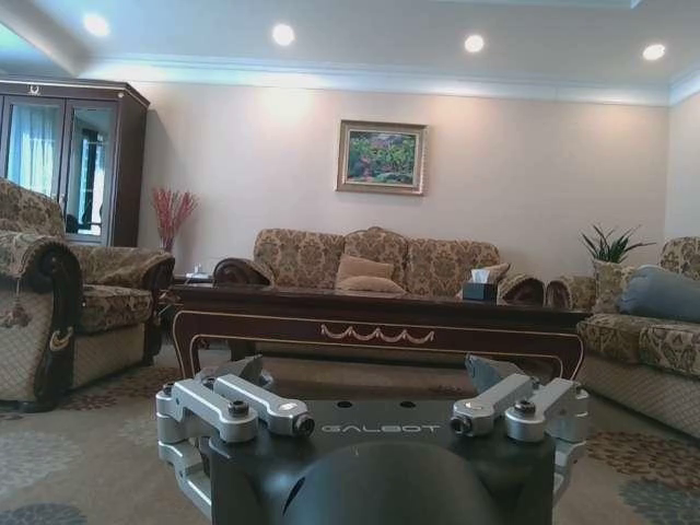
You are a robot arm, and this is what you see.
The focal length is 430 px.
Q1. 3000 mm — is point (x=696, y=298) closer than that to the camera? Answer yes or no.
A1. yes

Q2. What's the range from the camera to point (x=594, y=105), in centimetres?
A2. approximately 394.0 cm

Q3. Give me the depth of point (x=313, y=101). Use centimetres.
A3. approximately 397.7 cm

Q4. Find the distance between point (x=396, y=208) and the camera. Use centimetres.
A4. approximately 393.2 cm

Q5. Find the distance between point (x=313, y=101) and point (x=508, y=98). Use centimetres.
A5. approximately 180.6 cm

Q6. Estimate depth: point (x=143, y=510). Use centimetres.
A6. approximately 102.5 cm

